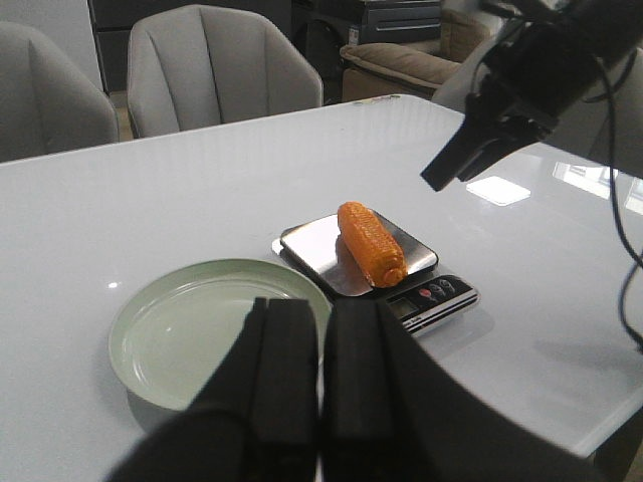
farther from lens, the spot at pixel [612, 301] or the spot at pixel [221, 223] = the spot at pixel [221, 223]
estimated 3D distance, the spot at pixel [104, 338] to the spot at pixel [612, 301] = 52.9 cm
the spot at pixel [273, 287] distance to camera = 52.0 cm
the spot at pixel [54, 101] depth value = 100.7 cm
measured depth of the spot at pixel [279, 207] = 69.4 cm
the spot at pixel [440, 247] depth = 62.4 cm
